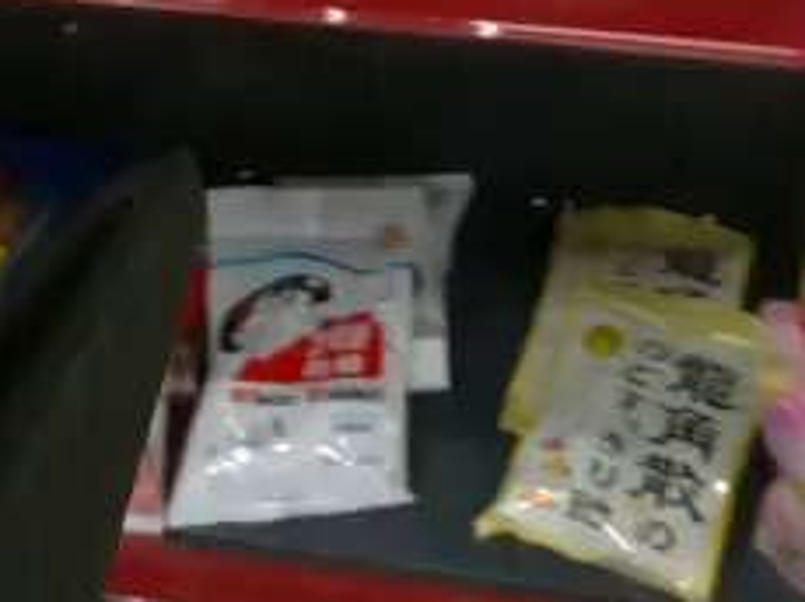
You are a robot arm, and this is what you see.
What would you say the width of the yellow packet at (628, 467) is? I'd say 4.9 inches.
